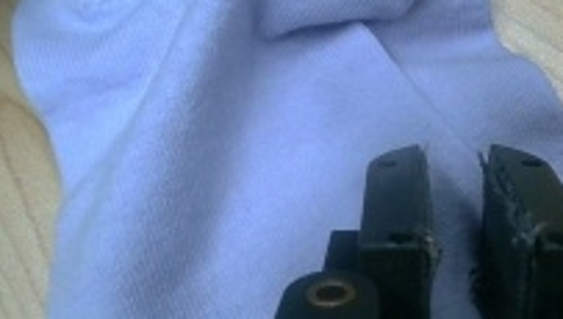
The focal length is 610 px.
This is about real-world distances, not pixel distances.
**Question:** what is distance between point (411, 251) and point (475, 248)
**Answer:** Around 2.4 cm

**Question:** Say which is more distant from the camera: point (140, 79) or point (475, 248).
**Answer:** Point (140, 79)

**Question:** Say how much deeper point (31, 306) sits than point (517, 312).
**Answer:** Around 5.6 cm

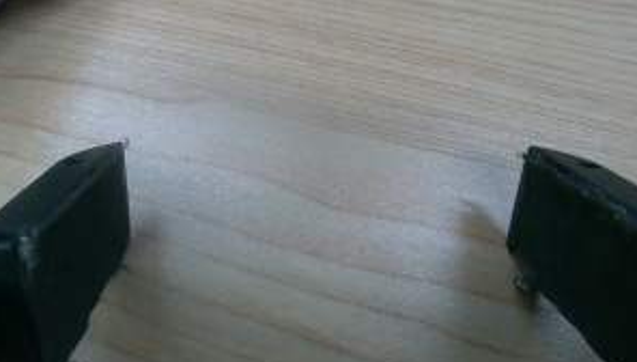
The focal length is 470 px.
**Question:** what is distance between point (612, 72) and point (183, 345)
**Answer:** Around 12.6 cm

